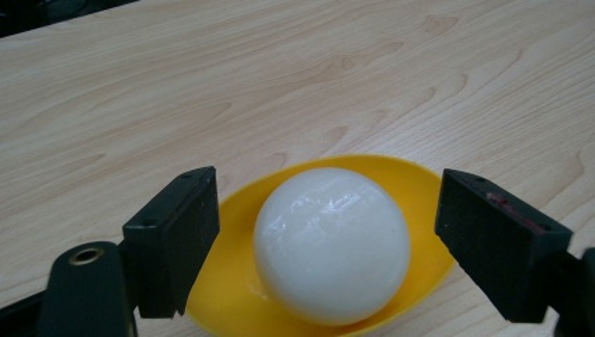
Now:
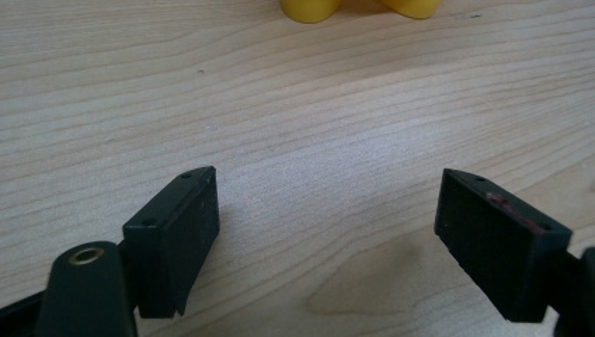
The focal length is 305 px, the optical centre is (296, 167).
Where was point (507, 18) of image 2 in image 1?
hidden
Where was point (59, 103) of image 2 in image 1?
out of view
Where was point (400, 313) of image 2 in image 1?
out of view
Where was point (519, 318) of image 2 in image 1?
on the gripper
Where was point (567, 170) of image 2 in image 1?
out of view
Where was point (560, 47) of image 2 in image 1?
hidden
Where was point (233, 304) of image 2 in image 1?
out of view
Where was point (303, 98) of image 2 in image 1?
out of view
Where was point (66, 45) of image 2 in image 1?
out of view
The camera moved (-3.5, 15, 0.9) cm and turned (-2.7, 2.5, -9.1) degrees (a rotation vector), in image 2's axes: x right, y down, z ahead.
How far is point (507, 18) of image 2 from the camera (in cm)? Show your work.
Same point in image 1: hidden, so can't triangulate
Estimated depth ≈ 17.3 cm
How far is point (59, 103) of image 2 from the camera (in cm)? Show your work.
Same point in image 1: out of view, so can't triangulate
Estimated depth ≈ 11.9 cm
